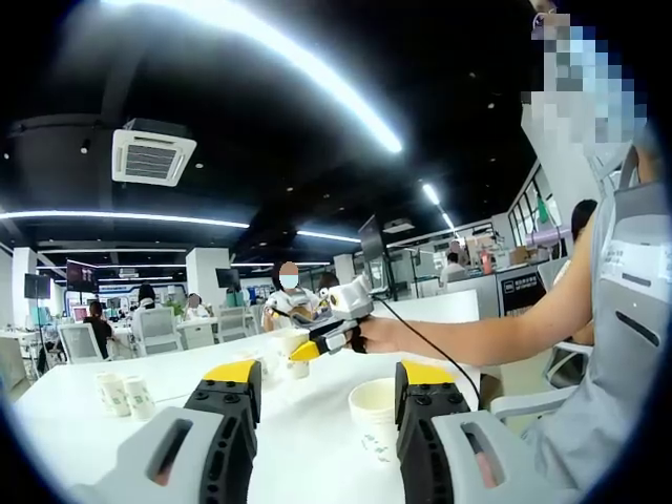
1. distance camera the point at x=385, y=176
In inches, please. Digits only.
140.7
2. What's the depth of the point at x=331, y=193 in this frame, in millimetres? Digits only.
3890
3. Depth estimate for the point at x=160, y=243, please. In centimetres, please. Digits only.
437.8
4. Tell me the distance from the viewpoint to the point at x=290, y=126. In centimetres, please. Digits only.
210.5
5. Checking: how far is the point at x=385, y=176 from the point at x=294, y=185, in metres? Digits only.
1.563
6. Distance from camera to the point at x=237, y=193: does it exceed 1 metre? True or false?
true
